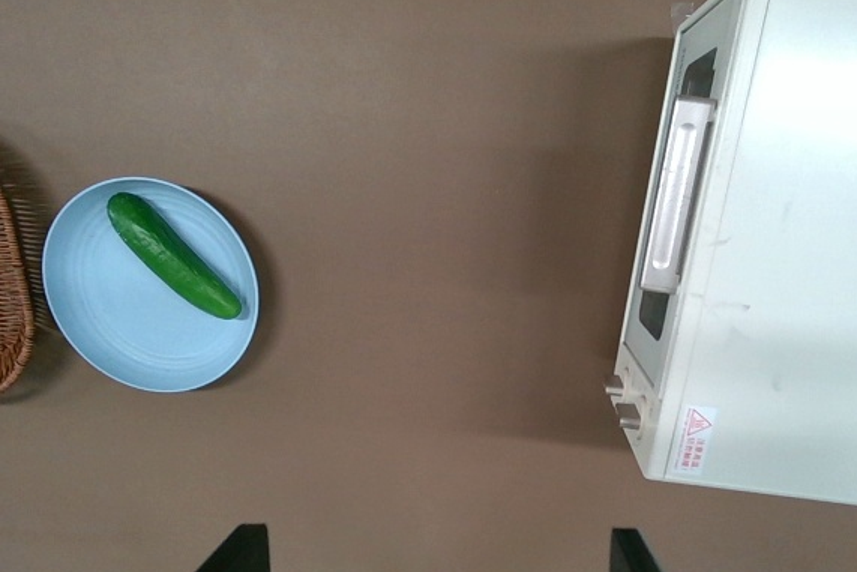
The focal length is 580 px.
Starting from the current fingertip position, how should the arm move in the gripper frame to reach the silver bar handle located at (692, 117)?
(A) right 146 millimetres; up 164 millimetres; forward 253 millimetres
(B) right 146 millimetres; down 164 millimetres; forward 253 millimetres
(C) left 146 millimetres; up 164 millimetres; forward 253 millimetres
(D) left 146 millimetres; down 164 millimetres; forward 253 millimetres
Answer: A
